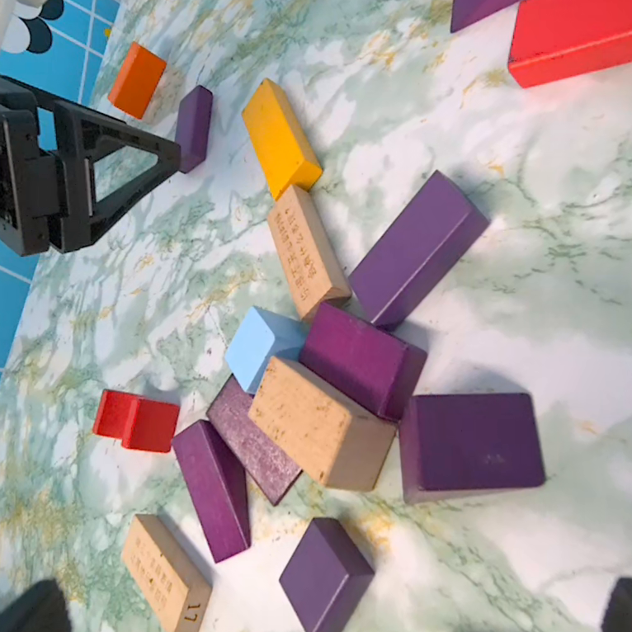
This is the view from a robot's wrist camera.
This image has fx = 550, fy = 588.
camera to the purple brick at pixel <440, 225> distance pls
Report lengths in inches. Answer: Its depth is about 9 in.
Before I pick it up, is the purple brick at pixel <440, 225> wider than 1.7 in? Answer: Nope
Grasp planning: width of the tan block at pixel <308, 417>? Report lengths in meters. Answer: Something like 0.03 m.
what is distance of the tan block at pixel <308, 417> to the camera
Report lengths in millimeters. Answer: About 219 mm from the camera.
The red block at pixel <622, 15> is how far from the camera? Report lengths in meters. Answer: Looks like 0.19 m.
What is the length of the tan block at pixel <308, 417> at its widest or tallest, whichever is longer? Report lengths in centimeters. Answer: Best guess, 6 cm.
